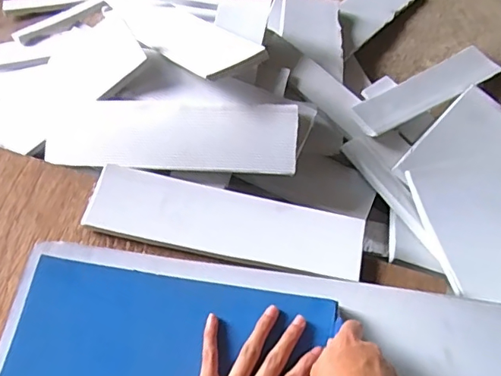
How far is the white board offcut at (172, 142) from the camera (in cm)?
57.8
